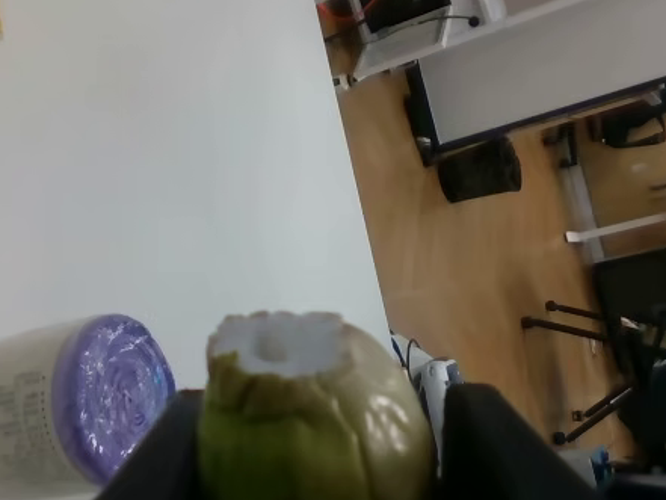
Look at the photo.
Relative to the camera, is the surface at (259,136) nearer than the surface at (24,148)? Answer: No.
please estimate depth for the surface at (594,26)
Measure in cm. Use a full sentence. Answer: In camera coordinates, the surface at (594,26) has a depth of 411 centimeters.
distance from the surface at (452,272) to the surface at (24,148)? Measure in cm. Use a full sentence. Answer: The straight-line distance between the surface at (452,272) and the surface at (24,148) is 386 centimeters.
Please compute the straight-line distance between the surface at (426,2) and the surface at (259,136). Measure in cm. Use a full sentence. Answer: Going straight from the surface at (426,2) to the surface at (259,136) covers 283 centimeters.
the camera and the surface at (265,455) more than 20 centimeters apart? Answer: No.
